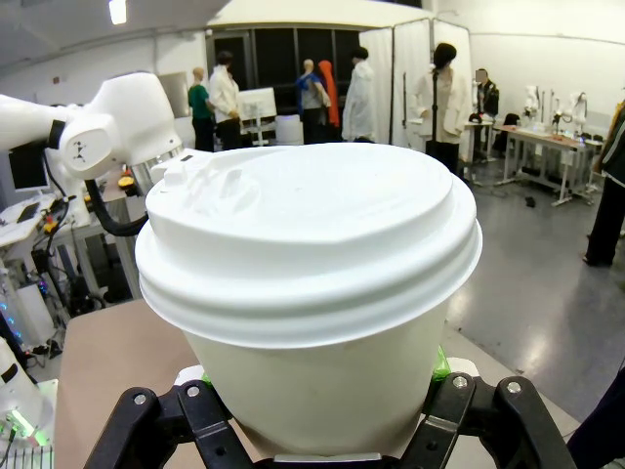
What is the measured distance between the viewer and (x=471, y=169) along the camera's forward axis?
4768 millimetres

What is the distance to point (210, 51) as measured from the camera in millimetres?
5547

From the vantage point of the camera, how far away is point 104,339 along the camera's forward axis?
0.731m

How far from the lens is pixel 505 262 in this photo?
2.652 metres

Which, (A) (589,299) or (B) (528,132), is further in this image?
(B) (528,132)

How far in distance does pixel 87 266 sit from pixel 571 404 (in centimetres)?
296.7

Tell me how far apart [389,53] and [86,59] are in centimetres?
497.1

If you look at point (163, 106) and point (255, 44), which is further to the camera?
point (255, 44)

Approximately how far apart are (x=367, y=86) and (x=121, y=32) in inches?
166.55

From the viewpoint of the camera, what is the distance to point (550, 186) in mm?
4059

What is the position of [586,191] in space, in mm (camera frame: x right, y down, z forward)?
(3885, -736, 3959)

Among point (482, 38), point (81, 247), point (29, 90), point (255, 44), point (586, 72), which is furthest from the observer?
point (255, 44)

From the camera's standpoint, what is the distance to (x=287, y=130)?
452.2cm

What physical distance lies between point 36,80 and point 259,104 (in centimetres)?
396.8

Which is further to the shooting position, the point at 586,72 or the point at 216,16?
the point at 216,16

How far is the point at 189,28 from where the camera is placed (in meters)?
5.266

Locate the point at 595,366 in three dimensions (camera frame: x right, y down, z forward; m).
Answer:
(1.634, 0.717, 1.500)

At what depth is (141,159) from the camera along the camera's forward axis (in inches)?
17.30

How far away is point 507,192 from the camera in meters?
4.127

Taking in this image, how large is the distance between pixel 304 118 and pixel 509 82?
3.504 m

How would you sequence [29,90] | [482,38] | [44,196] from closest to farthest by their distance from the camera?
[44,196], [29,90], [482,38]

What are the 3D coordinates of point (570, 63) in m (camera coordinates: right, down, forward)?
(3.761, -2.607, 3.723)

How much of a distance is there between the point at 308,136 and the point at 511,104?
11.333 ft
